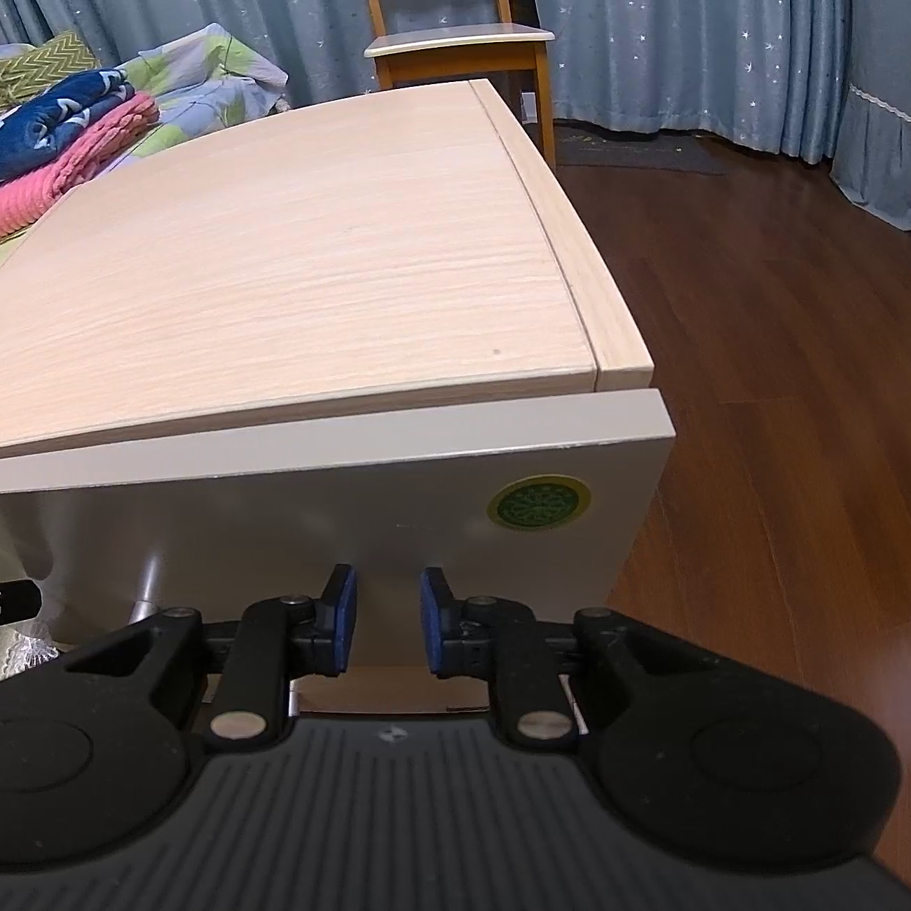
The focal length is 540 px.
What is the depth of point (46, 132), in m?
0.559
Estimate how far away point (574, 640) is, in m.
0.087
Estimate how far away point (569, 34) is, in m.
1.104
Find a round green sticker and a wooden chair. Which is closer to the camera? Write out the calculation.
Round green sticker: pixel (536, 505), depth ≈ 11.6 cm
Wooden chair: pixel (459, 50), depth ≈ 88.1 cm
Comparison: 11.6 < 88.1
Closer: round green sticker
